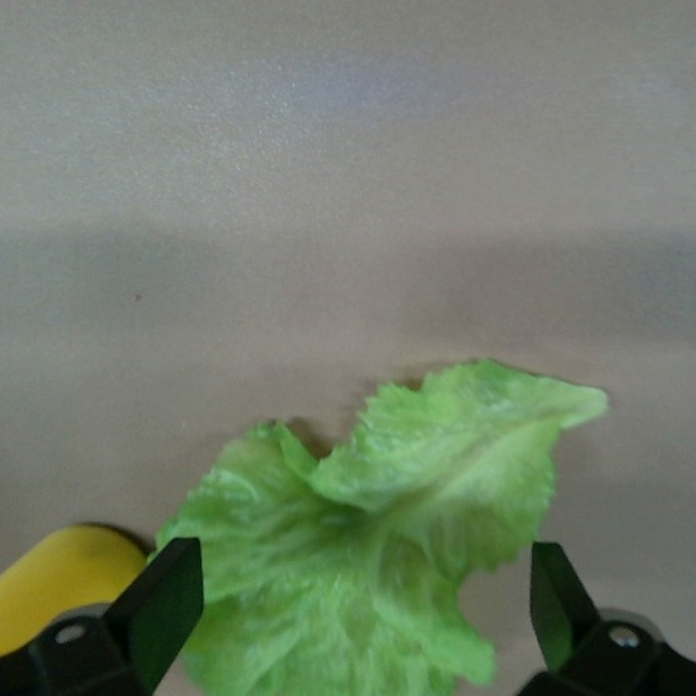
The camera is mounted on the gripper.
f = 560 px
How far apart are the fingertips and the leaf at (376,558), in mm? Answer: It measures 11 millimetres.
